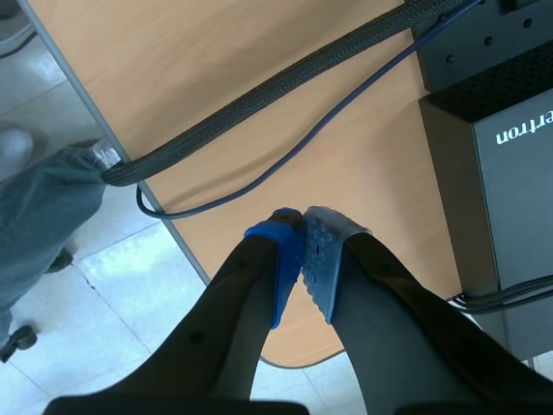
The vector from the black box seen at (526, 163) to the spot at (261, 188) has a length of 7.5 in.
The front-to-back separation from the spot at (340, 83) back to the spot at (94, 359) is 40.8 in.
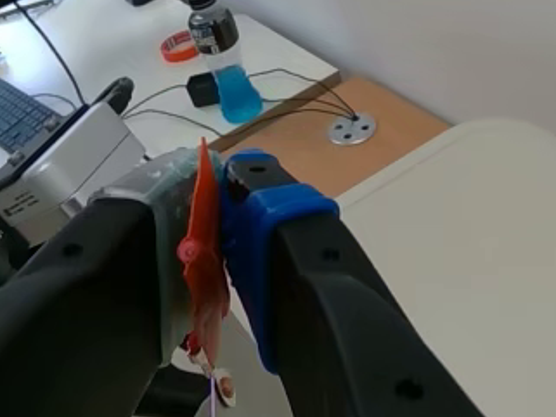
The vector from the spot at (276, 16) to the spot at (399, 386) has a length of 51.6 in.
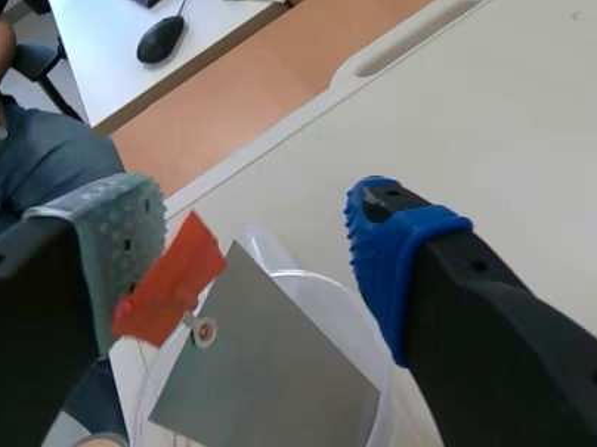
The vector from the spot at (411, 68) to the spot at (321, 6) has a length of 19.7 in.
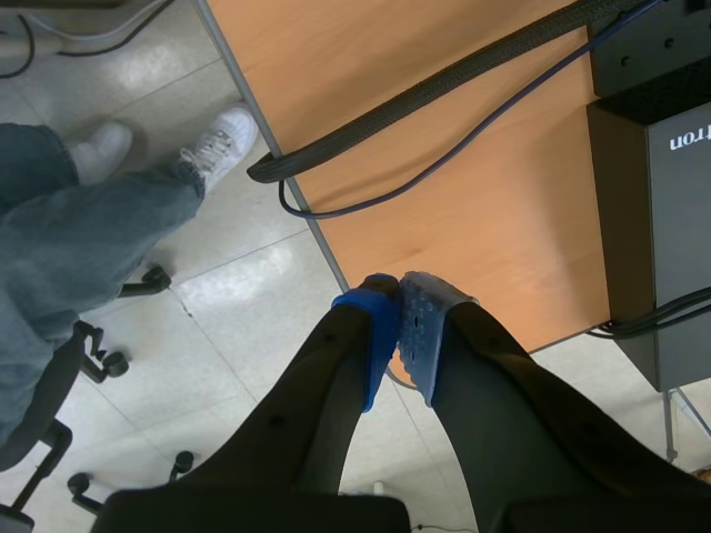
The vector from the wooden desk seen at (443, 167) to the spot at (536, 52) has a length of 4.0 in.
